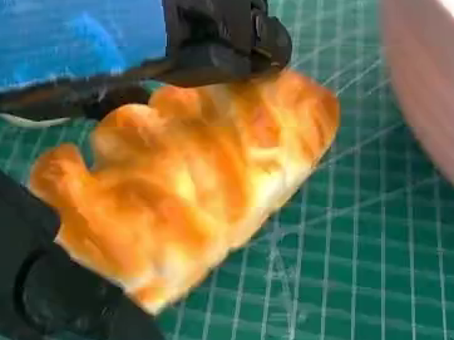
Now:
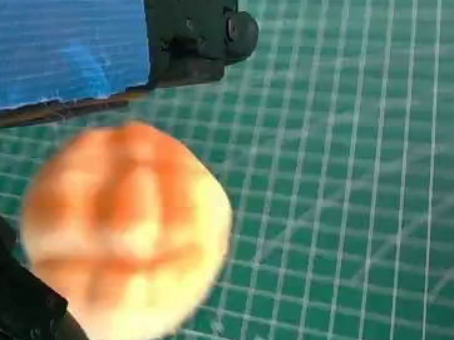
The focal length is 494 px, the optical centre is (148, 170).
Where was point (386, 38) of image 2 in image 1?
out of view
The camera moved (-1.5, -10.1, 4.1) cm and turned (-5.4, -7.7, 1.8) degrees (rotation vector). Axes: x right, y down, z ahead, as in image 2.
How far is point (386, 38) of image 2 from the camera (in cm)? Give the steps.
In image 1: out of view, so can't triangulate
Depth by eye ≈ 21.0 cm
